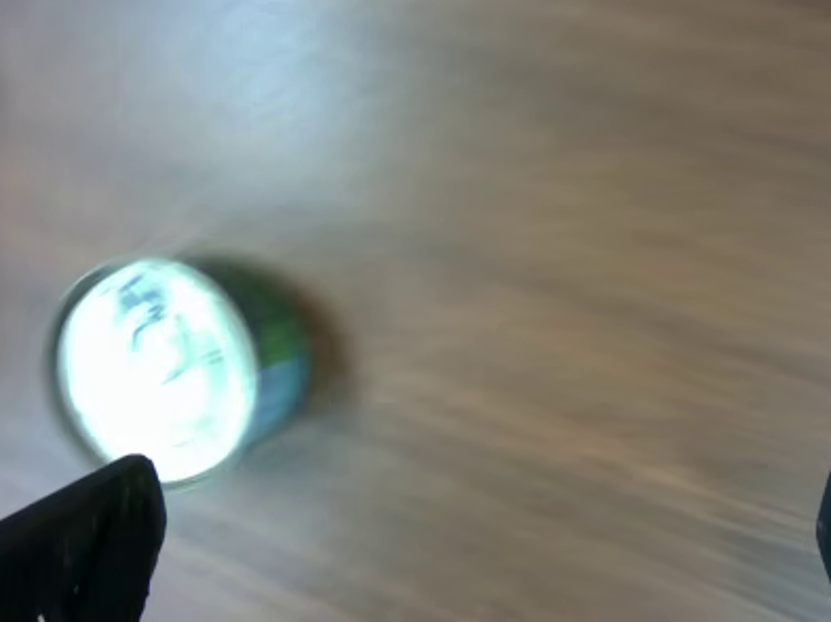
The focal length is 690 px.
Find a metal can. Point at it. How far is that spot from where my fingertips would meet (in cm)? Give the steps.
Where the fingertips would meet: pixel (489, 492), depth ~ 9.5 cm
Metal can: pixel (176, 344), depth ~ 21.0 cm
Forward = object depth - fingertip depth = 21.0 - 9.5 = 11.5 cm
Right of the fingertips ~ -9.7 cm
Down from the fingertips ~ -0.3 cm
Total distance = sqrt(forward**2 + right**2 + down**2) = sqrt(11.5**2 + (-9.7)**2 + (-0.3)**2) = 15.0 cm
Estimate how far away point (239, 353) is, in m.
0.20
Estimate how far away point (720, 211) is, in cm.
20.0
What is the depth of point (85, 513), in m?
0.08
